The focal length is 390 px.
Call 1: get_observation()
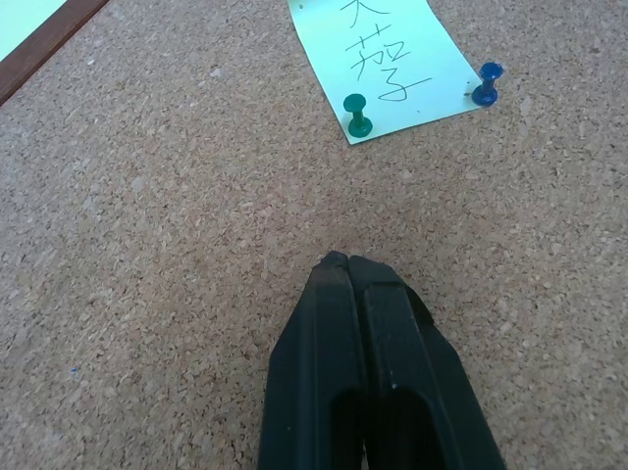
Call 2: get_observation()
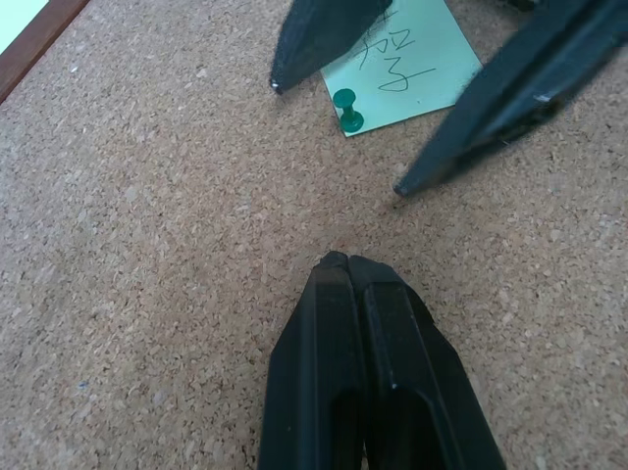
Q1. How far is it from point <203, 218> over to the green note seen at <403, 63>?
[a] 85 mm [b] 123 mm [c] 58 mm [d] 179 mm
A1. a

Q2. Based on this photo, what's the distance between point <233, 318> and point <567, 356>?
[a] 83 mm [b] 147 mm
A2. a

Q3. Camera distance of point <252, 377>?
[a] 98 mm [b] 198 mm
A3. a

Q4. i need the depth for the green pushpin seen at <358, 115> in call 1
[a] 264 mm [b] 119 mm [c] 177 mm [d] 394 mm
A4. b

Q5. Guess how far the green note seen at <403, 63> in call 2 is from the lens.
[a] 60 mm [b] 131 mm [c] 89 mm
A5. b

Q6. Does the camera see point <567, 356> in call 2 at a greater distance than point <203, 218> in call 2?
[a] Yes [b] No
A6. b

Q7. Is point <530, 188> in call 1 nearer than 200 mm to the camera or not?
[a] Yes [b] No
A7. a

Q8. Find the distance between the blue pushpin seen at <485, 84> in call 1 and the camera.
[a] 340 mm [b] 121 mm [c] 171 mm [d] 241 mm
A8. b

